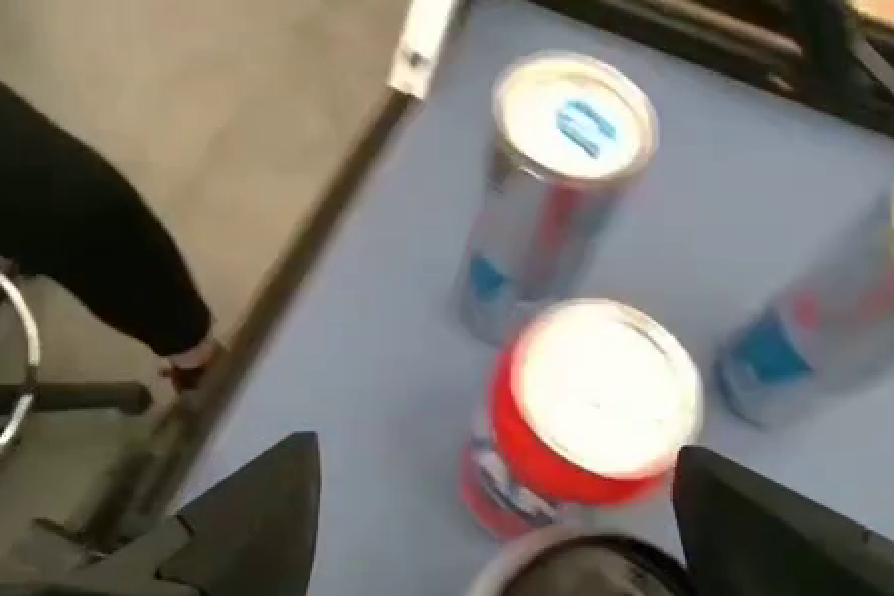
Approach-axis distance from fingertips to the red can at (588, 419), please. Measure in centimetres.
The red can at (588, 419) lies ahead of the gripper tips, along the gripper axis, by 7.2 centimetres.

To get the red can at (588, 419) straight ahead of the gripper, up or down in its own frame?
In the gripper frame, the vertical direction toward the red can at (588, 419) is down.

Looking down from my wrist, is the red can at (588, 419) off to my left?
no

